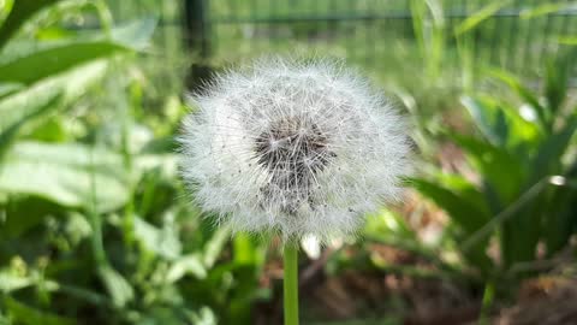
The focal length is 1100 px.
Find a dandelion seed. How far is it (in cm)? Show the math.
Position in the image: (293, 148)
Opposite edges: (180, 141), (406, 153)
Size in pixels = sqrt((406 - 180)^2 + (153 - 141)^2) = 226 px
Real size ≈ 4.5 cm
Distance = focal length * real size / size in pixels = 1100 * 4.5 / 226 = 21.9 cm
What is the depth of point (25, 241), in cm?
31.8
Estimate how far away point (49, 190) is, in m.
0.298
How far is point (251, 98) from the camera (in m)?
0.223
